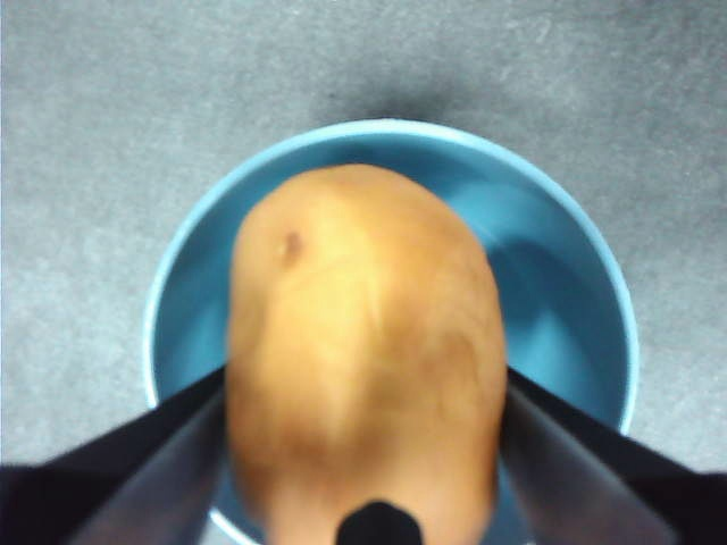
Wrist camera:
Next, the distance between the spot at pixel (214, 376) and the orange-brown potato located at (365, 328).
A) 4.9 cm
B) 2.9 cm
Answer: A
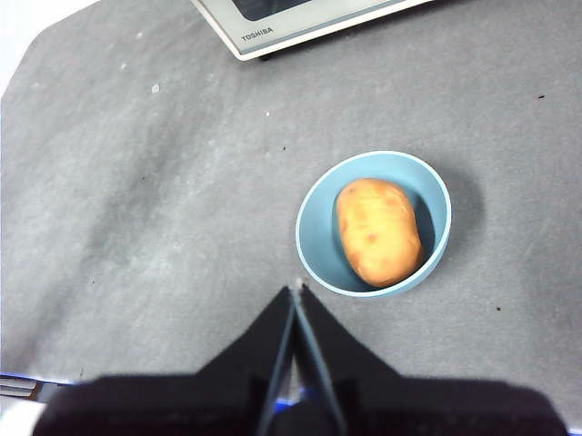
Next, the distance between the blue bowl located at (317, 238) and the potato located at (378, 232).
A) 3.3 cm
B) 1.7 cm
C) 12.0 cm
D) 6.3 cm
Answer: D
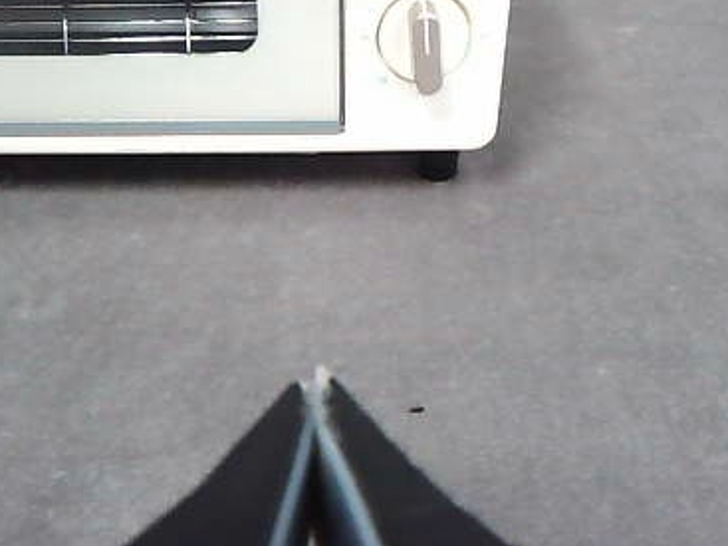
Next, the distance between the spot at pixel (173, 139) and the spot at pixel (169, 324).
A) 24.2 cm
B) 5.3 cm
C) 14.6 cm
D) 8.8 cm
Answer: D
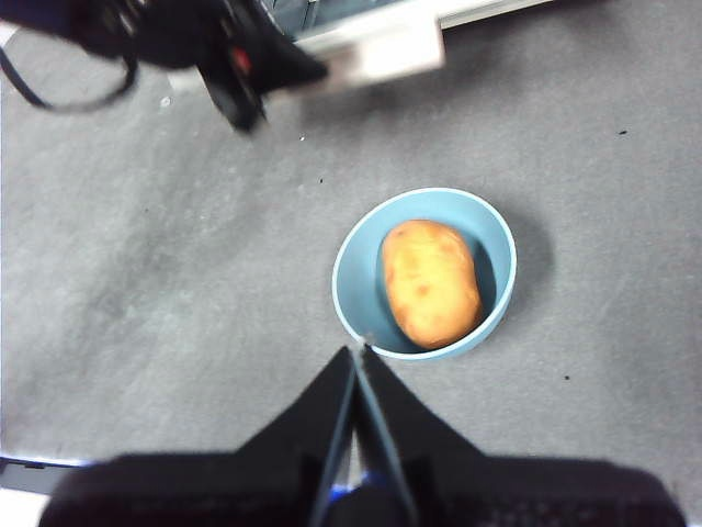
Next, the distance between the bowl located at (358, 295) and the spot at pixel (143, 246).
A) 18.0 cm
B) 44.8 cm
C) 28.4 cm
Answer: C
